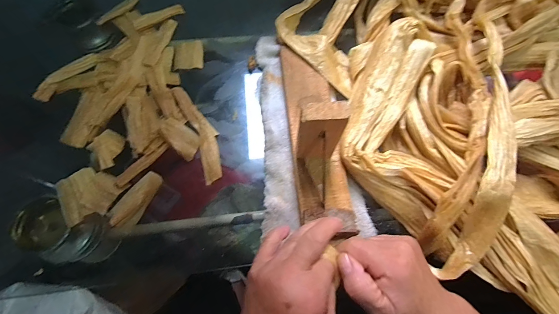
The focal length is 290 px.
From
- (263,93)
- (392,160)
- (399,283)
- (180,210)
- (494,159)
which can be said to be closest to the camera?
(399,283)

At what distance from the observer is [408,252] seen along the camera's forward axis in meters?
0.26

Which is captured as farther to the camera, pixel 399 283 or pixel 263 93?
pixel 263 93

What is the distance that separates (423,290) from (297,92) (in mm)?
259

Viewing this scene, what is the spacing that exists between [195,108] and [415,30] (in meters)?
0.29

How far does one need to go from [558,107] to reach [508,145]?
0.421 ft

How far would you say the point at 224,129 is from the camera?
1.264 ft

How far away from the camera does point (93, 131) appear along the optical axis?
0.36 meters

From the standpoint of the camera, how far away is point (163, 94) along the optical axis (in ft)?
1.25

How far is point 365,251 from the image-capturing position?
26.3 centimetres

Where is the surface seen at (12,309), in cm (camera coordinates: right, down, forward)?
(-36.6, 20.9, 38.8)

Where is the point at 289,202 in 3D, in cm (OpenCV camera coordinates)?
(1.2, 5.4, 34.8)

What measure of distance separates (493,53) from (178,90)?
40.2 cm

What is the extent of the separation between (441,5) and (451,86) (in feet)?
0.56

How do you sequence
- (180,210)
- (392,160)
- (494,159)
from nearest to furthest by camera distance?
(494,159), (392,160), (180,210)

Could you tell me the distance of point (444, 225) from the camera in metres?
0.31

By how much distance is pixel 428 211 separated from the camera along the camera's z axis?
1.085 ft

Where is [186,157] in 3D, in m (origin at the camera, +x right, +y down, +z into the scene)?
(-0.117, 0.001, 0.360)

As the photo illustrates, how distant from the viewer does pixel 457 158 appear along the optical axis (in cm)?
33.3

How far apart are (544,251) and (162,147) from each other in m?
0.44

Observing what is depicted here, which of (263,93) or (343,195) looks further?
(263,93)

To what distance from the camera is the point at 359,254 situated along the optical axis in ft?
0.87

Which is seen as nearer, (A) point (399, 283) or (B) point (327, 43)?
(A) point (399, 283)
